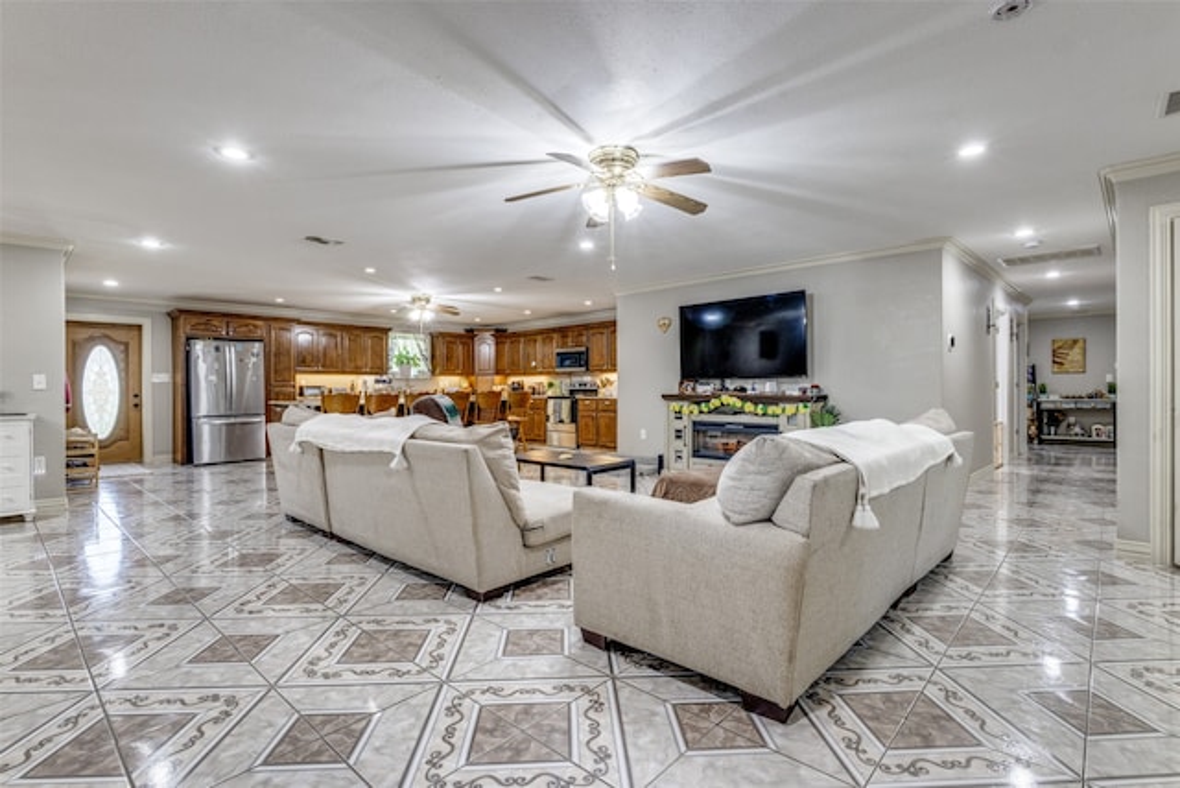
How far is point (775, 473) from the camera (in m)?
1.788
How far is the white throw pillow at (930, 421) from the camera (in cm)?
316.4
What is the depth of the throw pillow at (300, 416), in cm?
426.6
